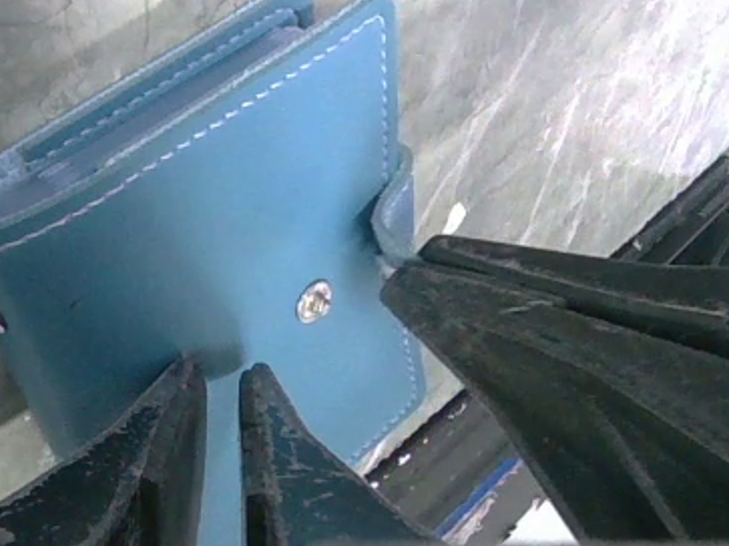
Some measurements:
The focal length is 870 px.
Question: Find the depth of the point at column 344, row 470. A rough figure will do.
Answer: 10 cm

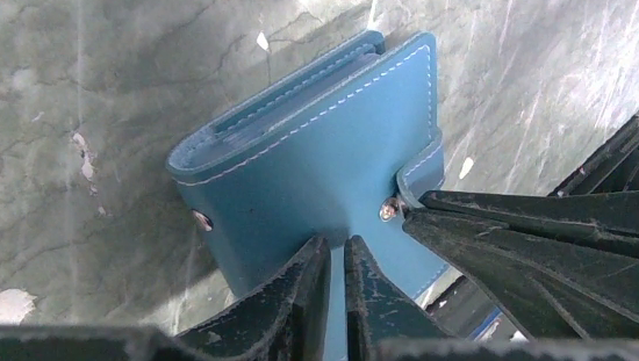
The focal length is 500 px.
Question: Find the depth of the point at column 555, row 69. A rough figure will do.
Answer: 24 cm

